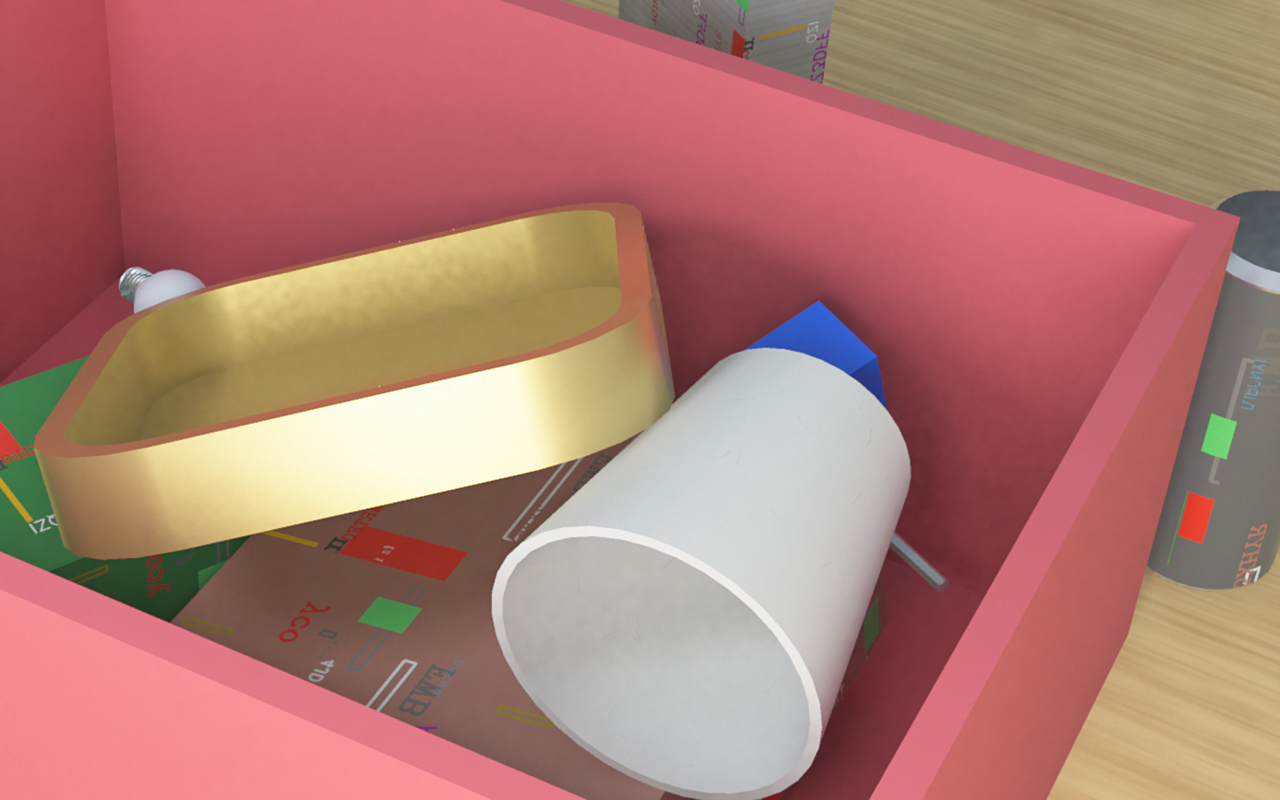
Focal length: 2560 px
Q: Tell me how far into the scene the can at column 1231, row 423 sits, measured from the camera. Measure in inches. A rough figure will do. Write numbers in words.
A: thirty-two inches
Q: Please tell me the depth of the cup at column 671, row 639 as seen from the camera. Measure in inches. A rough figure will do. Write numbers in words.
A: twenty-seven inches
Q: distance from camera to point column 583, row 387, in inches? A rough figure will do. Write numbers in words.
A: twenty-five inches
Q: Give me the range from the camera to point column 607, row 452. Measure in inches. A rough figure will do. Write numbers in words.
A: thirty-one inches
